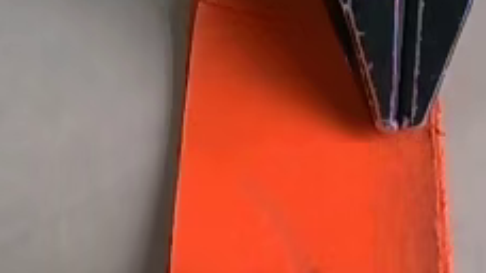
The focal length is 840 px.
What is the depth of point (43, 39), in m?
0.120
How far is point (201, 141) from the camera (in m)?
0.116
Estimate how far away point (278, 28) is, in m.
0.125
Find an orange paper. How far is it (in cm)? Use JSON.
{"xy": [308, 207], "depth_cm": 11.4}
